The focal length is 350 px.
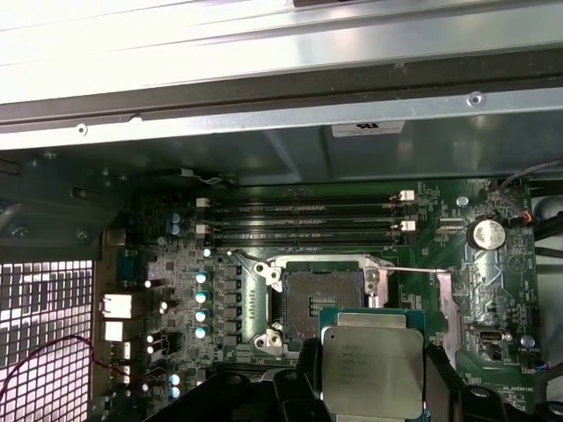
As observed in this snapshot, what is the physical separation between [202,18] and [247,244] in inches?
8.32

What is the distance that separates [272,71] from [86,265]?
0.691 feet

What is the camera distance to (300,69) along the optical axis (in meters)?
0.29

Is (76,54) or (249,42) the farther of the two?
(76,54)

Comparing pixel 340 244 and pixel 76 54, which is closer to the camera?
pixel 340 244

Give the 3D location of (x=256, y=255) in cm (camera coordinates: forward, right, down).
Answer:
(26.4, -1.8, 2.8)

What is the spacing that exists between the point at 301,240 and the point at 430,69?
16.7 cm

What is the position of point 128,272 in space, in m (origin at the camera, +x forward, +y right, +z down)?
(0.275, -0.119, 0.043)

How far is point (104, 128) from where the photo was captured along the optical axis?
128mm

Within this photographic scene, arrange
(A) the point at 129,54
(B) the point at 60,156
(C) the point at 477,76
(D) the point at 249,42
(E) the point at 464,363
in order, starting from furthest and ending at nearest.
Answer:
(A) the point at 129,54
(D) the point at 249,42
(E) the point at 464,363
(B) the point at 60,156
(C) the point at 477,76

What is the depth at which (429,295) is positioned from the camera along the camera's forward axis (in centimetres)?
23.9

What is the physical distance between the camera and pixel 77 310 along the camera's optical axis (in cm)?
23.3

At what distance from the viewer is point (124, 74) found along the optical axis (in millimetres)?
324

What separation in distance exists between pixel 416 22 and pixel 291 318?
25.1 cm

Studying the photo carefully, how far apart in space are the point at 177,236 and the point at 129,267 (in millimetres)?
45

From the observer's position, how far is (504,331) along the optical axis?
21.9cm

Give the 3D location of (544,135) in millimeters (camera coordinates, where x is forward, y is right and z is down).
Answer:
(140, 108, -33)

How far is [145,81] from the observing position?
1.047 ft

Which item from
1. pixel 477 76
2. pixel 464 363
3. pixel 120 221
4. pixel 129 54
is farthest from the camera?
pixel 129 54

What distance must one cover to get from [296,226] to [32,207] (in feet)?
0.53

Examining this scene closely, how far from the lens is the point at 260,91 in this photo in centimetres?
11.7

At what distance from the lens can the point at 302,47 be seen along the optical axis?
0.29 metres

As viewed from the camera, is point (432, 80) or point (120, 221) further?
point (120, 221)
